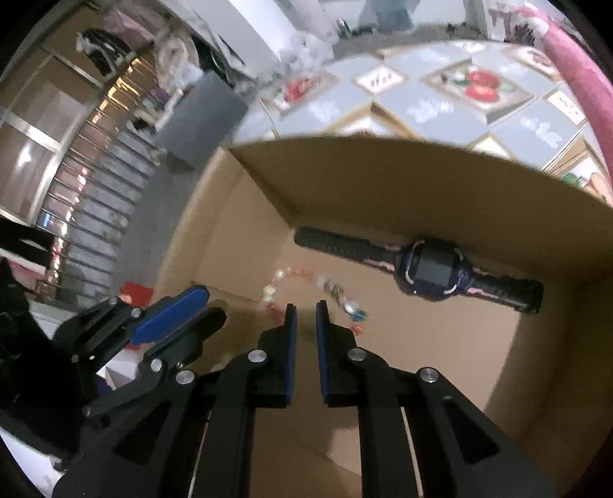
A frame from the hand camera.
In camera coordinates, pixel column 300, row 447 has a depth of 172mm.
Pixel column 223, row 359 appears at a camera distance of 204mm.
In this photo, of pixel column 441, row 217 and pixel column 338, row 120, the more distant one is pixel column 338, row 120.
The distance separating pixel column 300, row 447 and pixel column 137, row 88 is roughly 2837mm.
In this photo, of pixel column 454, row 100 and pixel column 137, row 88, the one closer to the camera is pixel column 454, row 100.
The 3D distance between pixel column 454, row 100 and pixel column 223, row 359 comes to 401mm.
In this image, the depth of pixel column 180, row 346 is roughly 104mm.
